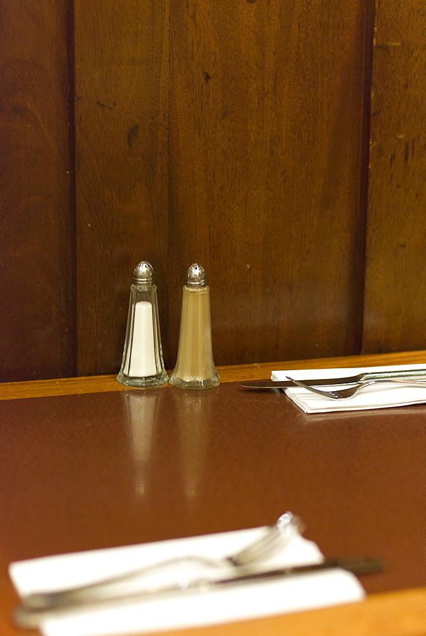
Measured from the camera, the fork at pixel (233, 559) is 660 mm away.
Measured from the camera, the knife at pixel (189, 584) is 632 mm away.
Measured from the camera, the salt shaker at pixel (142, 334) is 956 mm away.
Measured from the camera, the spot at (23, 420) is 875 mm away.
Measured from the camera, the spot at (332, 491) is 755 mm away.
